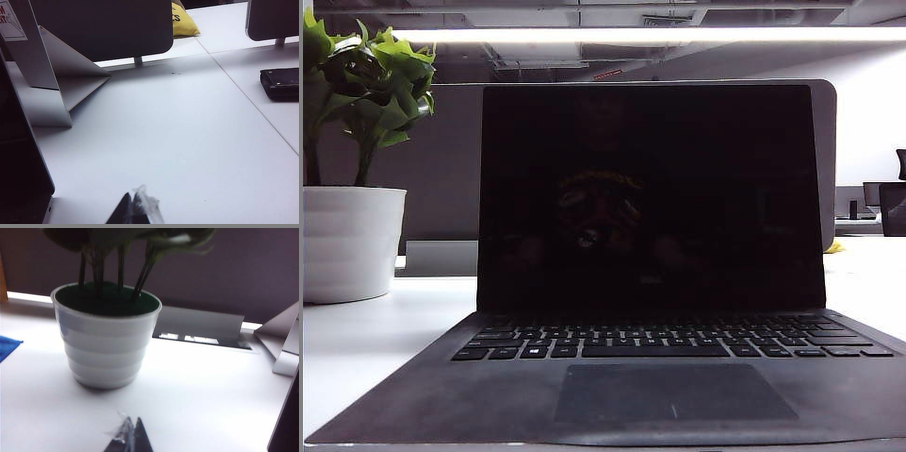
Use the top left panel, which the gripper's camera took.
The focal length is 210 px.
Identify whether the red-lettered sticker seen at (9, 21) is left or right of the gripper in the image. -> left
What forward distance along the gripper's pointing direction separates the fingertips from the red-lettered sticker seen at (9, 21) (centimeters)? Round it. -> approximately 25 cm
